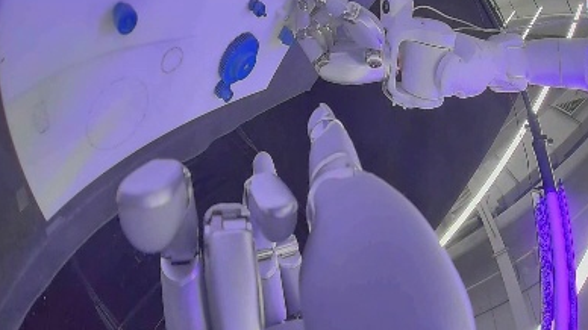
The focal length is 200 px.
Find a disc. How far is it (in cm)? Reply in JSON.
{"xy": [238, 61], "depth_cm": 21.6}
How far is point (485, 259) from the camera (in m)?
2.146
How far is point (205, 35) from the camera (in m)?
0.156
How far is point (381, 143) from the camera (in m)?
1.061
